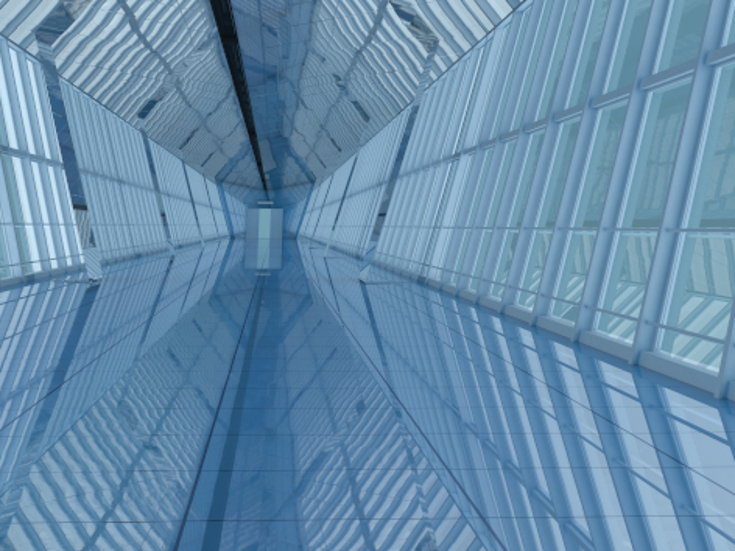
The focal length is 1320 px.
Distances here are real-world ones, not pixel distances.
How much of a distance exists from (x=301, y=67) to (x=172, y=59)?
2497 mm

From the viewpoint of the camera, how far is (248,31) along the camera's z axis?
19.2m

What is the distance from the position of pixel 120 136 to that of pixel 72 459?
3802 cm

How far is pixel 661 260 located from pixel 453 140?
14608 millimetres

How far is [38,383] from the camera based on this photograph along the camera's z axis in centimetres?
903

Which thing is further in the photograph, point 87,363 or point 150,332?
point 150,332

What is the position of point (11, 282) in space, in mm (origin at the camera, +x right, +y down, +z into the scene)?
(-5795, 47, 23113)

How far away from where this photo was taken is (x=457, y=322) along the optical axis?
48.4 ft

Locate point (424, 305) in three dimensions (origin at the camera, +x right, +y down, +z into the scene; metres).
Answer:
(0.71, 0.34, 17.81)

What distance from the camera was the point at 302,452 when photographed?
646 centimetres

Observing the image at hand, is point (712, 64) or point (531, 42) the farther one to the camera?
point (531, 42)

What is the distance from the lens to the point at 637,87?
1244cm

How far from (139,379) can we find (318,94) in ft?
74.3

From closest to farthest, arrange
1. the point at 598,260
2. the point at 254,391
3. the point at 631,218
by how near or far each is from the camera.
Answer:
the point at 254,391 → the point at 598,260 → the point at 631,218

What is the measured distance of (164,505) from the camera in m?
5.29

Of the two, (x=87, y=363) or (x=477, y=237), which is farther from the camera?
(x=477, y=237)

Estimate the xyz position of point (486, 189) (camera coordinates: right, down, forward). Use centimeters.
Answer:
(176, -122, 2042)

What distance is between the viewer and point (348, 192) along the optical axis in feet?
144

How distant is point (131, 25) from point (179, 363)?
36.5 feet

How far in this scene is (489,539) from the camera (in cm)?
477

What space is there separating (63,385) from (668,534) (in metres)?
5.01

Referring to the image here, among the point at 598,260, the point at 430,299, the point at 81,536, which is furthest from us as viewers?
the point at 430,299

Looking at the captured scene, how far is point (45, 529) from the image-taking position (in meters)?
4.88
